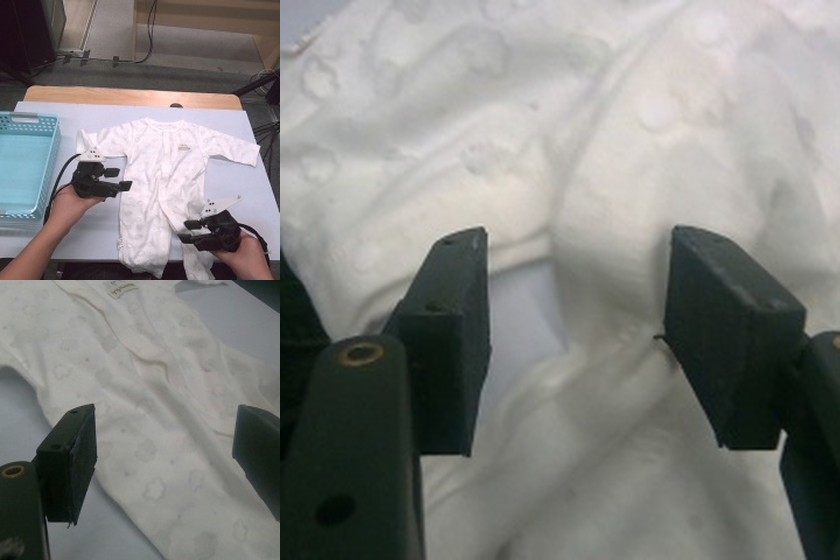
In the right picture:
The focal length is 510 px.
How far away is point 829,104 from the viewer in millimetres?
129

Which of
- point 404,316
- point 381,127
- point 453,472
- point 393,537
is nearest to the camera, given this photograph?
point 393,537

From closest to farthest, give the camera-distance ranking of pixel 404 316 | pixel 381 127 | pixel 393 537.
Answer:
pixel 393 537 → pixel 404 316 → pixel 381 127

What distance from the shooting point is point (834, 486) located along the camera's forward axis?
0.216ft

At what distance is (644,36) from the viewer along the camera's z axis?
136 millimetres

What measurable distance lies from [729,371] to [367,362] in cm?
5.5

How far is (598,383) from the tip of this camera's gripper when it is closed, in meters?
0.019

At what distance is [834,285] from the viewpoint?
114 mm

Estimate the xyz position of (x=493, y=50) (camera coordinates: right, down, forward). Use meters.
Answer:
(-0.020, -0.069, 0.152)

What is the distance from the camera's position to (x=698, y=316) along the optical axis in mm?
94

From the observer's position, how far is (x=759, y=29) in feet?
0.407

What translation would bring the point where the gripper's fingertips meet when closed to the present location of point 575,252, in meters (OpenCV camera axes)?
(-0.001, -0.013, 0.008)

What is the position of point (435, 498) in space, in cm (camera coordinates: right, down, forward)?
(-2.9, 5.1, 11.8)

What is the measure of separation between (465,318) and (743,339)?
0.043m

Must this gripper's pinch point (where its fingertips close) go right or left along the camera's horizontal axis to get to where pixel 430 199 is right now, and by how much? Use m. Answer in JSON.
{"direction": "left", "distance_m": 0.042}

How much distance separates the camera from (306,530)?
45mm

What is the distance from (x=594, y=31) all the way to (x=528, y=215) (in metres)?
0.058

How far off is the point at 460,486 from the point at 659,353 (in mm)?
55

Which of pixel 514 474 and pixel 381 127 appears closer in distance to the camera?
pixel 514 474

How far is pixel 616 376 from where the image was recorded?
0.388 feet

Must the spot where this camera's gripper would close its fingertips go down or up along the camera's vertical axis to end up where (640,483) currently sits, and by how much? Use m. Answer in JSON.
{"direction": "down", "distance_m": 0.038}

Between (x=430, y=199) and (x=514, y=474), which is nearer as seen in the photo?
(x=514, y=474)

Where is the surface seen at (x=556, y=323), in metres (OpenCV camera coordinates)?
(-0.001, 0.011, 0.124)

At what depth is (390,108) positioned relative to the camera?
161mm

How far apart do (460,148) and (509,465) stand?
0.092m

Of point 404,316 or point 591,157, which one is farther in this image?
point 591,157
